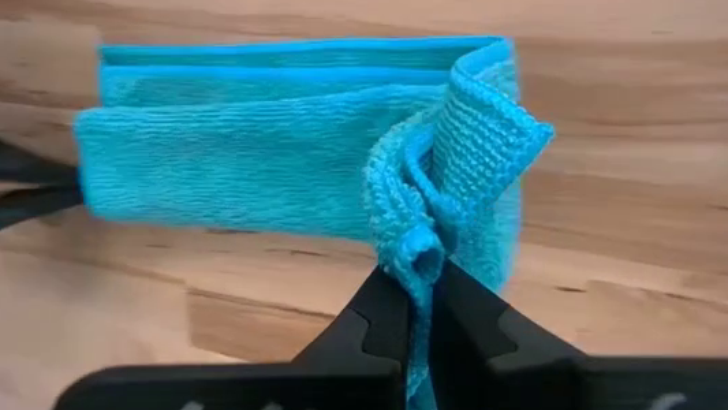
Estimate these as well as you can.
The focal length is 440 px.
depth of pixel (258,310)
Give it in inches. Answer: ~9.6 inches.
How far does the camera sit from pixel (313,279) in inches? Answer: ~8.9 inches.
i need the depth for pixel (271,96)
Give it in inches. Answer: ~7.7 inches.
Tell me by how much pixel (14,312) is farther from the camera than pixel (622,278). Give it in inches. Answer: ~5.2 inches.
Between pixel (320,295) and pixel (441,208), what's closest to the camera? Answer: Pixel (441,208).
What's the distance between pixel (14,312) and pixel (320,295) in inches? Answer: ~9.3 inches.
What distance is there between pixel (313,279) and pixel (441,208) in inches? Answer: ~5.3 inches.
How distant is pixel (258,310) from pixel (622,278) in inches? Answer: ~7.0 inches.
